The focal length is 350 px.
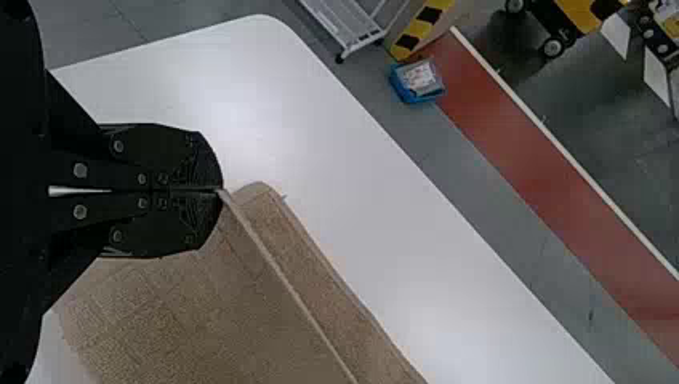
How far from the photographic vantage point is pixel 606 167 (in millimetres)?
2888

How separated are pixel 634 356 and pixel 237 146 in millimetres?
2500

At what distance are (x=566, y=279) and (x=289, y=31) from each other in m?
2.07

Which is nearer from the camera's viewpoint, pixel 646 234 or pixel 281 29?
pixel 281 29

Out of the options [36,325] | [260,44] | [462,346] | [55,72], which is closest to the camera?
[36,325]

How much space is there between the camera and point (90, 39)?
116.8 cm

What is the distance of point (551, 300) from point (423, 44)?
1.63 metres

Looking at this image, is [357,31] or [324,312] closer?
[324,312]

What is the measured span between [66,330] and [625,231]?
10.645 ft

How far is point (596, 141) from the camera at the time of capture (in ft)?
9.97

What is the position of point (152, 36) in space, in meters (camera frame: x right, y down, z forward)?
(-0.702, -0.583, 1.293)

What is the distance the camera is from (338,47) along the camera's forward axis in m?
1.81

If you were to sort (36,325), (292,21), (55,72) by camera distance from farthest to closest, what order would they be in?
(292,21) > (55,72) > (36,325)

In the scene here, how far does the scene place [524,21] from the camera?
350.6 centimetres

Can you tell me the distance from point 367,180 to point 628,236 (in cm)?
299.9

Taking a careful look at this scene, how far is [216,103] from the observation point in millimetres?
339

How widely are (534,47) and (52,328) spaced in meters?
4.04

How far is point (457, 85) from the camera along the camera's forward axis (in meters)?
2.26

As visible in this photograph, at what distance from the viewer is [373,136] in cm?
42.8

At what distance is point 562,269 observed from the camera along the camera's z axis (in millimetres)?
1914

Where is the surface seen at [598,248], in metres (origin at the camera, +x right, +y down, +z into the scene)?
(1.663, 0.375, 2.209)

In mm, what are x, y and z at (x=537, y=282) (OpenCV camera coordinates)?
(1007, 469, 1755)

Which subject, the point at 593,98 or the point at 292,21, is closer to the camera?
the point at 292,21
